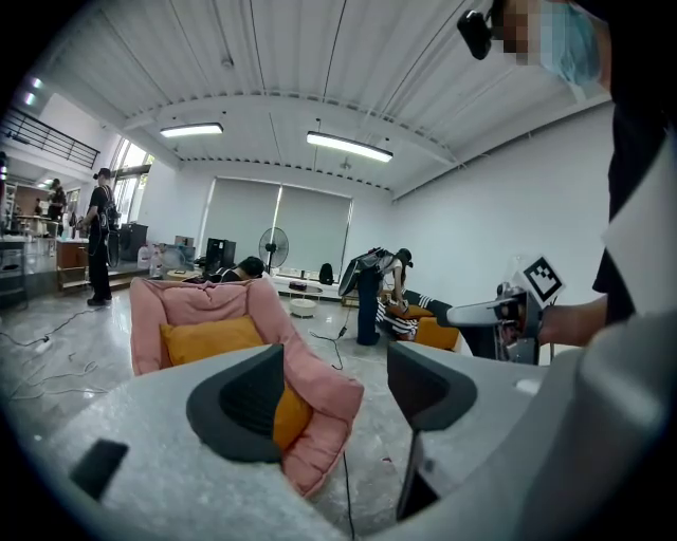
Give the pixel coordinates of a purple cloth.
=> purple cloth not visible
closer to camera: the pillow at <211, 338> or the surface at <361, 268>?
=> the pillow at <211, 338>
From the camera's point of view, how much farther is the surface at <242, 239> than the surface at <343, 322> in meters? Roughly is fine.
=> around 0.8 m
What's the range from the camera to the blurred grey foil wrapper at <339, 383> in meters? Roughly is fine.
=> no blurred grey foil wrapper visible
